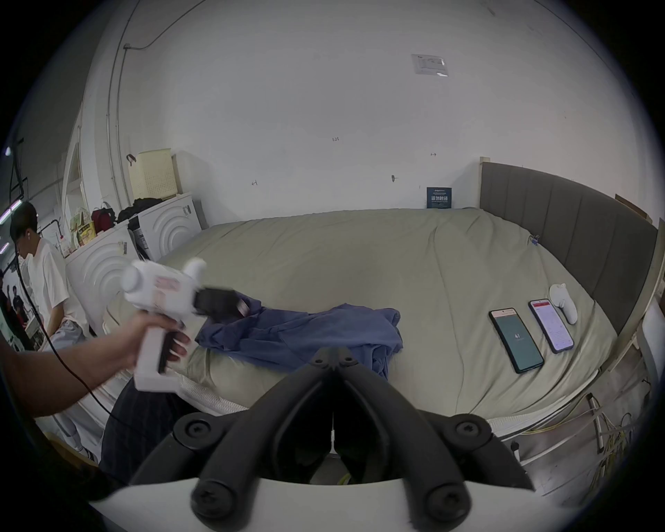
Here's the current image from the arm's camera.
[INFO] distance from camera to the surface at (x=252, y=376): 30 cm
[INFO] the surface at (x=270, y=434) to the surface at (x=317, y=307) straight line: 41 cm
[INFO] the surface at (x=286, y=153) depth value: 117 cm
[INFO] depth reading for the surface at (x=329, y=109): 98 cm
